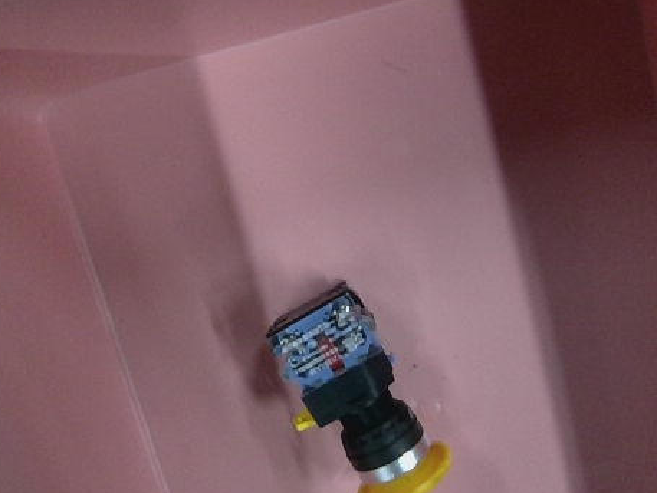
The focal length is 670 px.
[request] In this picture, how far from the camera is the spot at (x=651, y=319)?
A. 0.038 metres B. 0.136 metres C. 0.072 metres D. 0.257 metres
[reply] D. 0.257 metres
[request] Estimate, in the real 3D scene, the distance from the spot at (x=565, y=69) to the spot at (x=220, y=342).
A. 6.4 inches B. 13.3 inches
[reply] A. 6.4 inches
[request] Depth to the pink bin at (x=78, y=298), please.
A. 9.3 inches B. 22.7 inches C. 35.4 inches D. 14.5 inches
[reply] A. 9.3 inches
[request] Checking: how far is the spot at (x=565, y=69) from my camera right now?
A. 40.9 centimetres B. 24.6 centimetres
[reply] B. 24.6 centimetres
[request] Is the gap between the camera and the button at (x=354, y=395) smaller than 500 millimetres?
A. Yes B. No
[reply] A. Yes
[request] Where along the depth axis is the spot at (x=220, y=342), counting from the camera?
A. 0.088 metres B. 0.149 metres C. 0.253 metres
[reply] C. 0.253 metres
